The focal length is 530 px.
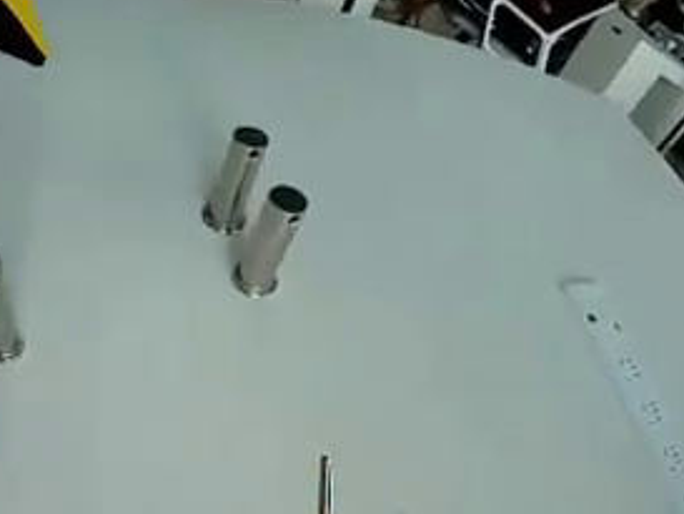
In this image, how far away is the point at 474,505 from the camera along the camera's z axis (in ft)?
0.840

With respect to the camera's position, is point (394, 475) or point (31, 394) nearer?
point (31, 394)

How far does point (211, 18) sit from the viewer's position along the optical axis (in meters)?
0.508

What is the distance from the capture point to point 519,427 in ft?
0.999

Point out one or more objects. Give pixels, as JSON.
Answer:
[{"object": "held cotter pin", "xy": [324, 497]}]

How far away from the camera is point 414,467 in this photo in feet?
0.847

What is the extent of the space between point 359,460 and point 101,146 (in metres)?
0.255

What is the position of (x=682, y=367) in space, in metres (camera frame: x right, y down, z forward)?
(0.337, 0.097, 0.437)

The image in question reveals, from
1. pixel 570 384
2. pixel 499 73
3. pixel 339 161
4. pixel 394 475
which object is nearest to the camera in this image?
pixel 394 475

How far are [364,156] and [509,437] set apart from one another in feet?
0.798

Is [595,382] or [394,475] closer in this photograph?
[394,475]

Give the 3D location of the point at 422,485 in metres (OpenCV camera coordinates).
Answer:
(0.043, 0.115, 0.253)

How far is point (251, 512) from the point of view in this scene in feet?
0.691

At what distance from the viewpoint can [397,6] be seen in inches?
85.57

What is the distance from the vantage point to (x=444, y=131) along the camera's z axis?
519 millimetres

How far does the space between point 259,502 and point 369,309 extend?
0.454ft

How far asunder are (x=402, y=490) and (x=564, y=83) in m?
0.855

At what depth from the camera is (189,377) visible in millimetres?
243
